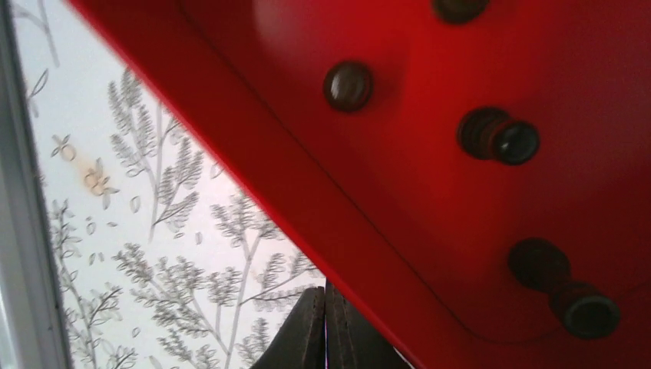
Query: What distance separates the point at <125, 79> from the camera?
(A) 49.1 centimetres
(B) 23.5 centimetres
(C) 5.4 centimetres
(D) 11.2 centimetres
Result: D
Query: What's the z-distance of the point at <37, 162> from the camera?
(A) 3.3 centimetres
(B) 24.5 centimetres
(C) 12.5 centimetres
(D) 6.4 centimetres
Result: C
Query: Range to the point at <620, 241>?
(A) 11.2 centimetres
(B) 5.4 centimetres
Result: A
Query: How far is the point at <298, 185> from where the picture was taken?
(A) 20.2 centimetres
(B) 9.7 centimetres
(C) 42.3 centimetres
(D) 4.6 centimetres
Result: B
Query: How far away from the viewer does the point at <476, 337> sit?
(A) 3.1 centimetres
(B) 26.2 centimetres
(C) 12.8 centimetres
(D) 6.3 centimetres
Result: C
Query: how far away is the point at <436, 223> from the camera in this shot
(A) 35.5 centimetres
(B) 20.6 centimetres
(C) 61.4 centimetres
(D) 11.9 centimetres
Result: D
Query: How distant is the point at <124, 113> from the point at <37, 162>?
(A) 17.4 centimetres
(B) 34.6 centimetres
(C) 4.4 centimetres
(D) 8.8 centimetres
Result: C
